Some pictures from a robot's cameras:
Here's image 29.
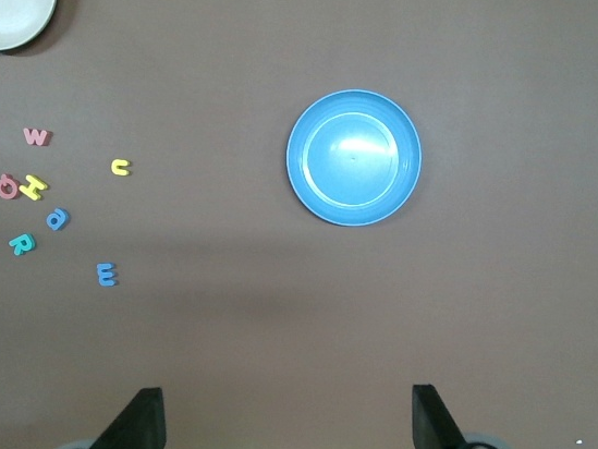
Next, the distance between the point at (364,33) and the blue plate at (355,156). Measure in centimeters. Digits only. 18.0
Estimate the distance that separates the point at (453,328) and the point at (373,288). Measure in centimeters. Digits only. 14.6
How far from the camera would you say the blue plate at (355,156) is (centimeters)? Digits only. 63.8
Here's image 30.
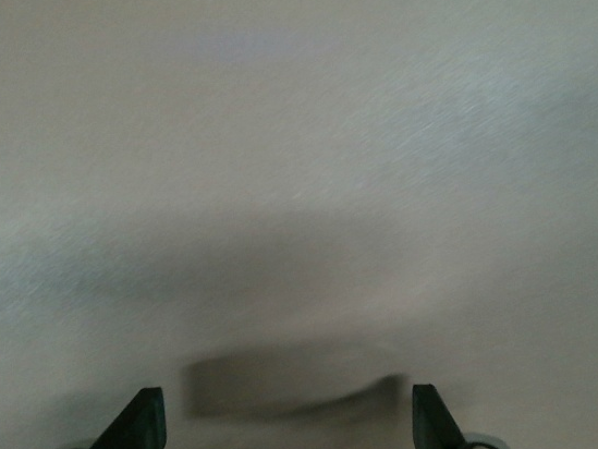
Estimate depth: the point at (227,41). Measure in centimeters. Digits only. 15.2
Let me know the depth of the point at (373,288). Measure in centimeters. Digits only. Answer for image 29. 66.1
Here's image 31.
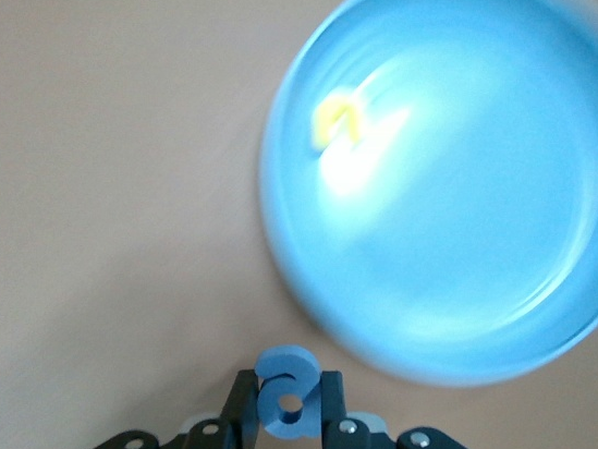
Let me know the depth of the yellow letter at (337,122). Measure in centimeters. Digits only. 20.7
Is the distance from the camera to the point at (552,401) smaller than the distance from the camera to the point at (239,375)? No
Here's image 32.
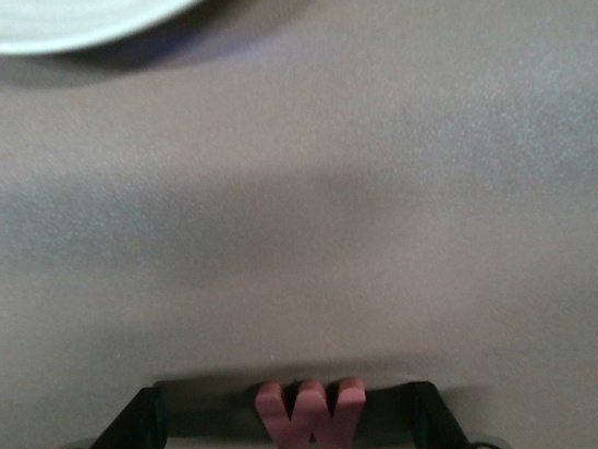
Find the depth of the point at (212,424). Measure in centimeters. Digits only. 14.8
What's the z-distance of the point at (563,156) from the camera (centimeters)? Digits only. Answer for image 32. 12.8
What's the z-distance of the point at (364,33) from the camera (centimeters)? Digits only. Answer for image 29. 62.3
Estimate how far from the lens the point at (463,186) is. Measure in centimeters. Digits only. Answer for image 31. 21.9
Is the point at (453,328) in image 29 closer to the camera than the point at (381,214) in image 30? No
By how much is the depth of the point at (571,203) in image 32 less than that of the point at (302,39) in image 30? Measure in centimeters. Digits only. 2.3
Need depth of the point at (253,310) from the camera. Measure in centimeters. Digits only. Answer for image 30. 15.6
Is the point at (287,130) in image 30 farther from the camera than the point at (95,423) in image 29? No
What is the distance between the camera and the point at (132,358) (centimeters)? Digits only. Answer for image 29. 70.0
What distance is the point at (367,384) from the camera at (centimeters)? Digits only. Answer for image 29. 67.7
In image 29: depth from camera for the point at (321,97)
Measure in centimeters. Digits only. 63.7
